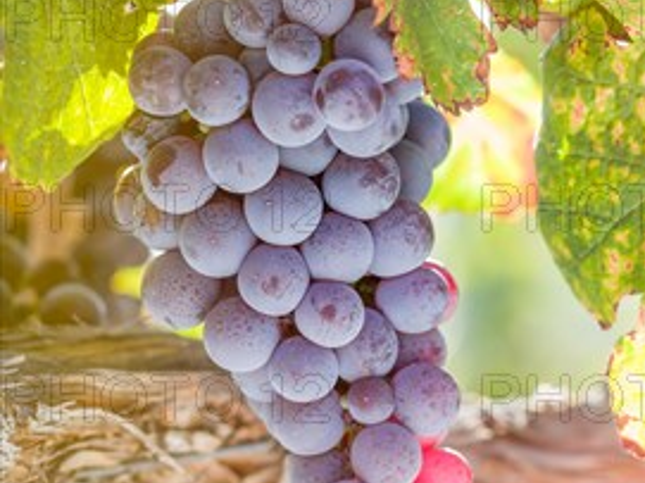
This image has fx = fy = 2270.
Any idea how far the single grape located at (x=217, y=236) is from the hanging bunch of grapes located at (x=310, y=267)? 1.9 cm.
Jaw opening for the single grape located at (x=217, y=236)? 1.7 cm.
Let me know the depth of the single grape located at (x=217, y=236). 44.5 cm.
